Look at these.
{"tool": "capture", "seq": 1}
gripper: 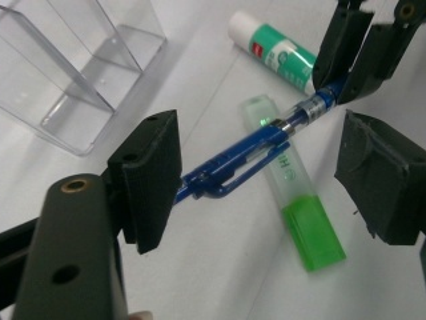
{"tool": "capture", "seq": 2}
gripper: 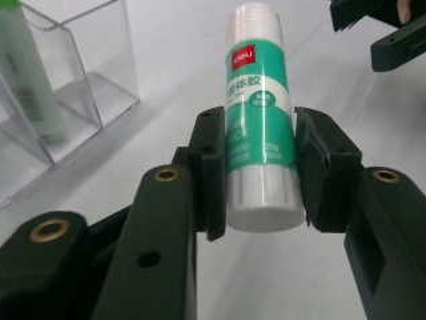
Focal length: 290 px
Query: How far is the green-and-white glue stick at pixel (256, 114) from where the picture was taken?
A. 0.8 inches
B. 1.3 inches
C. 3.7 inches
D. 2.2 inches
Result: C
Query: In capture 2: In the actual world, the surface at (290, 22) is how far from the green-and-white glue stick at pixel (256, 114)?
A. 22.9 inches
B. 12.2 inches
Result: B
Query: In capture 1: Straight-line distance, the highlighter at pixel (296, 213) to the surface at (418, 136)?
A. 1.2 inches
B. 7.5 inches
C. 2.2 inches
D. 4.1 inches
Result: D
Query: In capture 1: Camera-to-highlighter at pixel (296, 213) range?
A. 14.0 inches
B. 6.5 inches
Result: B
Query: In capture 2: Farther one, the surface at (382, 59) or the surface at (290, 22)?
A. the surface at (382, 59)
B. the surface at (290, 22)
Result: B
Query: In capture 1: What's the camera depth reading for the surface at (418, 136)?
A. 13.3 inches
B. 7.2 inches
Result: B
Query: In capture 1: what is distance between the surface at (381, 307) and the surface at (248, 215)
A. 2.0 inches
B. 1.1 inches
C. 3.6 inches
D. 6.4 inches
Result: C
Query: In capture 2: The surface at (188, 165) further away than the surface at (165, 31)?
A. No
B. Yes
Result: A
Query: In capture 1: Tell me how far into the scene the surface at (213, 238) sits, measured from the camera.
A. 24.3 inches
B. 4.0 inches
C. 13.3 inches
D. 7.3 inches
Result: D
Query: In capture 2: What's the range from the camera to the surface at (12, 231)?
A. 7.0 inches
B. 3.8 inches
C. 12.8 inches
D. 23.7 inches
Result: A
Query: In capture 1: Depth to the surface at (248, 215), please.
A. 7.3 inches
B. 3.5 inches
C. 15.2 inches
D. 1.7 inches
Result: A
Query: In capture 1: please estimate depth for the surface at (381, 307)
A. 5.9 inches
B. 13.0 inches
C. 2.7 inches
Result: A
